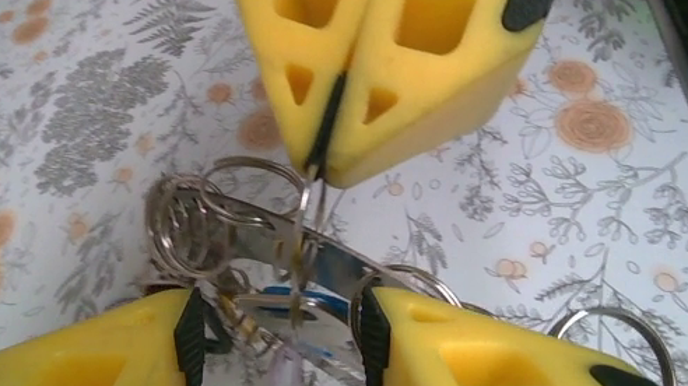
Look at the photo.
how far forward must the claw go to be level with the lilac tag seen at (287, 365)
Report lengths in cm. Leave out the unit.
11.9

